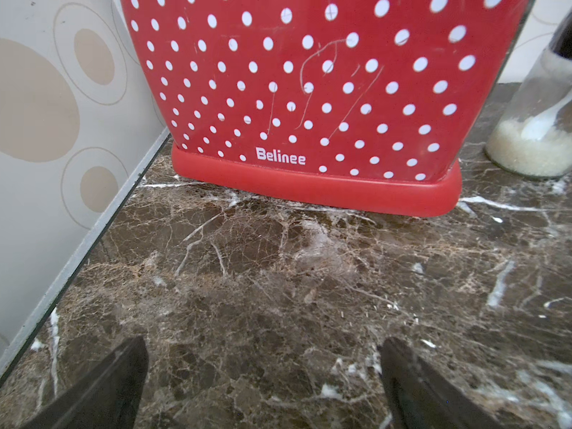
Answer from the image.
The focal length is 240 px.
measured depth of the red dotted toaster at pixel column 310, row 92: 16 cm.
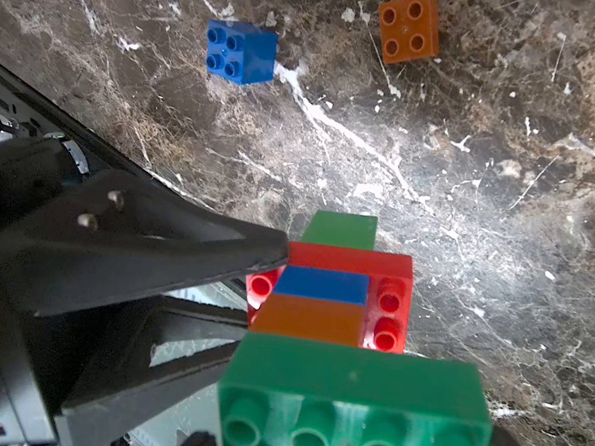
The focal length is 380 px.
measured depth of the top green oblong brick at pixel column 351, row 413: 8 cm.
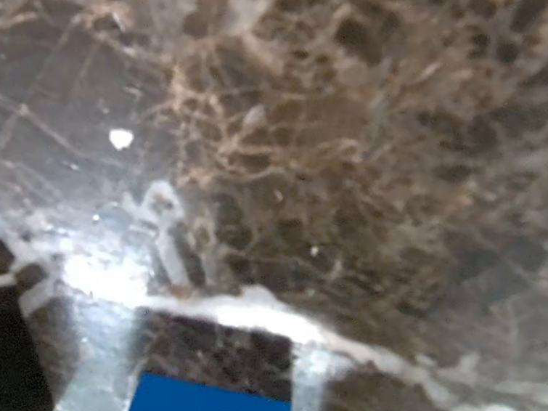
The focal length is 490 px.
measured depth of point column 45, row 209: 9 cm.
